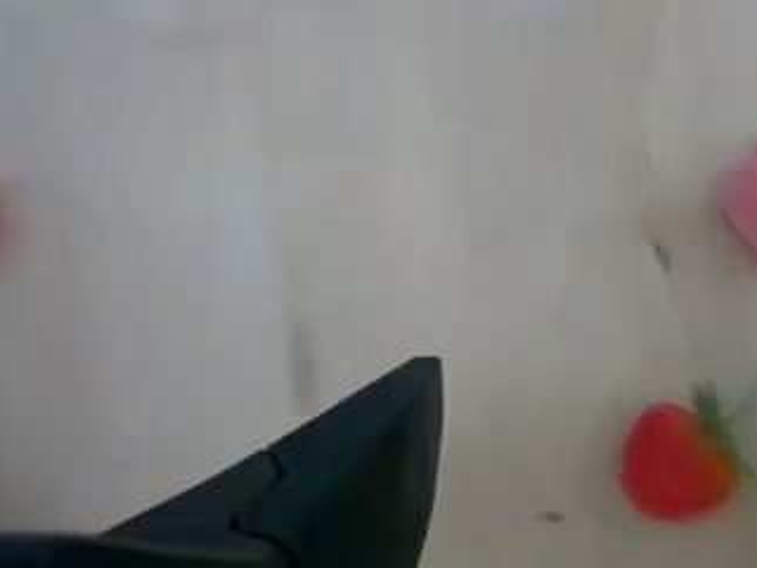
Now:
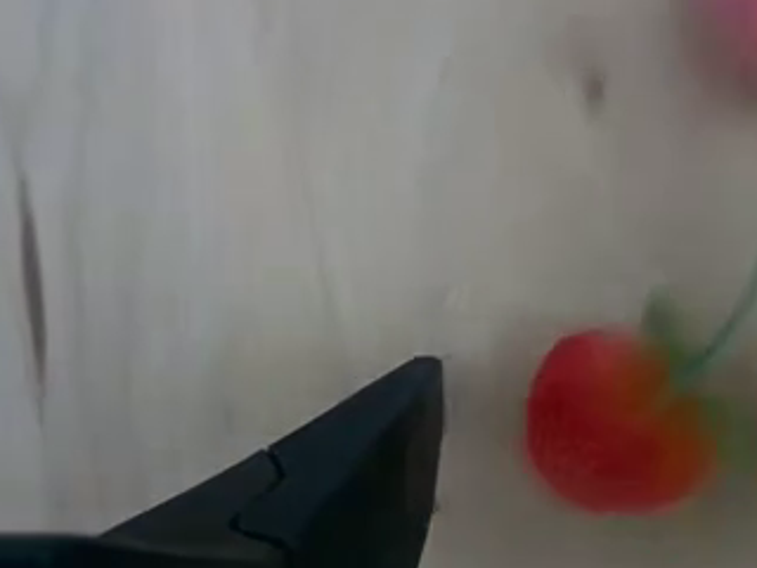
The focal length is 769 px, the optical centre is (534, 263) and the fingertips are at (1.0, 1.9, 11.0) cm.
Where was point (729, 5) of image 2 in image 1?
[747, 212]
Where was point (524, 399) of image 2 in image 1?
[621, 444]
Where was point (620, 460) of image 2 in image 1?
[683, 482]
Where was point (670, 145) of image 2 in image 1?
[710, 292]
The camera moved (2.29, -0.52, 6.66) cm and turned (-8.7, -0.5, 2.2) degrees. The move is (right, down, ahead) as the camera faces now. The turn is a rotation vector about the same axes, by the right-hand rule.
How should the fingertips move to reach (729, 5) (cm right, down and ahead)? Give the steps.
In image 1: (747, 212)
Lens distortion: small
Without the rotation = (747, 212) rotated by (8.7, 0.5, -2.2) degrees = (755, 84)
Parallax in y = 84 - 5 = 79 px
Pixels from centre = 84 - 263 = -179 px
Depth = (focal length * move down - pixels from centre * move ahead) / parallax = (769 * (-0.52) - (-179) * 6.66) / 79 = (-399.88 - (-1192.14)) / 79 = 792.26 / 79 = 10.0 cm
Right of the camera = (x - centre x) * depth / focal length = (729 - 534) * 10.0 / 769 = 2.5 cm
Down from the camera = (y - centre y) * depth / focal length = (5 - 263) * 10.0 / 769 = -3.4 cm
From the fingertips = (right, down, depth) - fingertips = (2.5, -3.4, 10.0) - (1.0, 1.9, 11.0) = (1.5, -5.3, -1.0) cm
Between the fingers? no
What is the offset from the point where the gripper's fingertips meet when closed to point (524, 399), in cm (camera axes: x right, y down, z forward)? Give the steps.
In image 1: (621, 444)
Lens distortion: small
Without the rotation = (621, 444) rotated by (8.7, 0.5, -2.2) degrees = (630, 321)
Parallax in x = 630 - 524 = 106 px
Pixels from centre = 630 - 534 = 96 px
Depth = (focal length * move right - pixels from centre * move ahead) / parallax = (769 * 2.29 - 96 * 6.66) / 106 = (1761.01 - 639.36) / 106 = 1121.65 / 106 = 10.6 cm
Right of the camera = (x - centre x) * depth / focal length = (524 - 534) * 10.6 / 769 = -0.1 cm
Down from the camera = (y - centre y) * depth / focal length = (399 - 263) * 10.6 / 769 = 1.9 cm
From the fingertips = (right, down, depth) - fingertips = (-0.1, 1.9, 10.6) - (1.0, 1.9, 11.0) = (-1.1, 0.0, -0.4) cm
Between the fingers? yes
